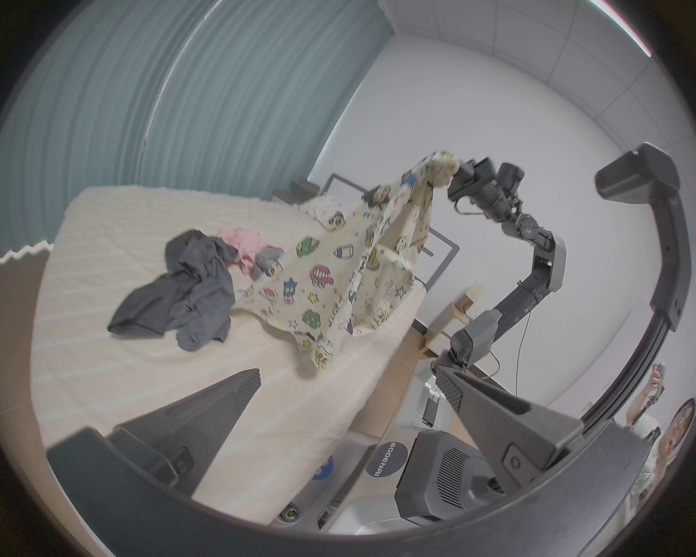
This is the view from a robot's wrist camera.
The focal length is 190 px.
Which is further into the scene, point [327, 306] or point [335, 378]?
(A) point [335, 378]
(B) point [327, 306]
A

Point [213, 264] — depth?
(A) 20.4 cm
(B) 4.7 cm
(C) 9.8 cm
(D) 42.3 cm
D

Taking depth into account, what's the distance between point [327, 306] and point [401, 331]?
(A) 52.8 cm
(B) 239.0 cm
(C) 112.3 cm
A

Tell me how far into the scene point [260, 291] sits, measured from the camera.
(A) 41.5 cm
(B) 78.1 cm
A

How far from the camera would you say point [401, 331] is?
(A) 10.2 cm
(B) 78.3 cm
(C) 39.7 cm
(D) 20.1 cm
B

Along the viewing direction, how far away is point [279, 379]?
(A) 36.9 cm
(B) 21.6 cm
A

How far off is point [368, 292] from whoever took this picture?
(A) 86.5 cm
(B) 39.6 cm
B

